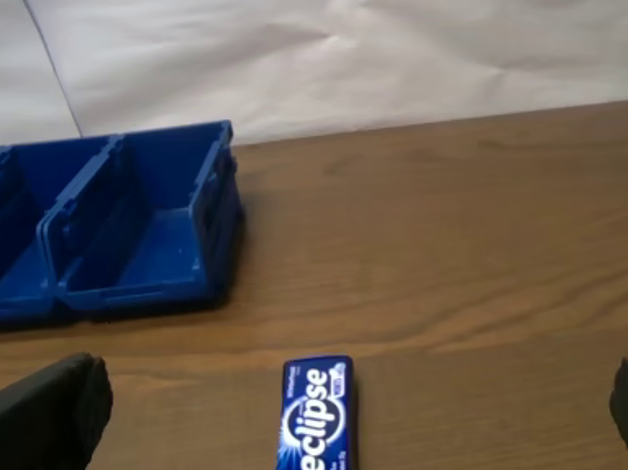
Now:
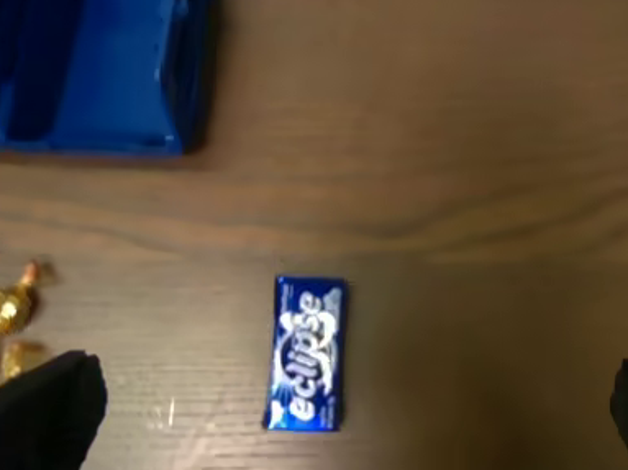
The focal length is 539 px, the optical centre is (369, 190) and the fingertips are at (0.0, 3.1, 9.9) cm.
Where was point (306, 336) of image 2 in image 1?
[314, 403]
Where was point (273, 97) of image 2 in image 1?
[286, 267]
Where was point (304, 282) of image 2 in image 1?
[310, 362]
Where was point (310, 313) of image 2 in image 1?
[317, 384]
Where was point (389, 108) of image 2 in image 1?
[384, 259]
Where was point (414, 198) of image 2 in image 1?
[413, 311]
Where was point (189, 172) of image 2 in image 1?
[212, 322]
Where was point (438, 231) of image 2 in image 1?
[439, 329]
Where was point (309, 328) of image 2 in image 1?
[316, 396]
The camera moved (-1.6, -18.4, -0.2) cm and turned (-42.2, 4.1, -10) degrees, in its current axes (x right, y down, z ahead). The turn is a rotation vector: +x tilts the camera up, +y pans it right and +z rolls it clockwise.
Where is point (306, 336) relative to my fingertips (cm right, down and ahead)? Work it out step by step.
Match in image 1: (314, 403)
Lens distortion: small
With the camera's turn undone = (314, 403) rotated by (42.2, -4.1, 10) degrees = (273, -28)
Shift in y = -28 − 336 = -364 px
Pixels from centre = -28 − 190 = -218 px
Depth = (focal length × move down − pixels from centre × move ahead) / shift = (539 × (-18.4) − (-218) × (-0.2)) / (-364) = (-9917.6 − 43.6) / (-364) = -9961.2 / (-364) = 27.4 cm
Right of the camera = (x − centre x) × depth / focal length = (306 − 369) × 27.4 / 539 = -3.2 cm
Down from the camera = (y − centre y) × depth / focal length = (336 − 190) × 27.4 / 539 = 7.4 cm
From the fingertips = (right, down, depth) − fingertips = (-3.2, 7.4, 27.4) − (0.0, 3.1, 9.9) = (-3.2, 4.3, 17.5) cm
Is that point where the fingertips would close? no
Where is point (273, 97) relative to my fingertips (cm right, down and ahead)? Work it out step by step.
Match in image 1: (286, 267)
Lens distortion: small
With the camera's turn undone = (286, 267) rotated by (42.2, -4.1, 10) degrees = (249, -201)
Shift in y = -201 − 97 = -298 px
Pixels from centre = -201 − 190 = -391 px
Depth = (focal length × move down − pixels from centre × move ahead) / shift = (539 × (-18.4) − (-391) × (-0.2)) / (-298) = (-9917.6 − 78.2) / (-298) = -9995.8 / (-298) = 33.5 cm
Right of the camera = (x − centre x) × depth / focal length = (273 − 369) × 33.5 / 539 = -6.0 cm
Down from the camera = (y − centre y) × depth / focal length = (97 − 190) × 33.5 / 539 = -5.8 cm
From the fingertips = (right, down, depth) − fingertips = (-6.0, -5.8, 33.5) − (0.0, 3.1, 9.9) = (-6.0, -8.9, 23.6) cm
Is that point where the fingertips would close? no
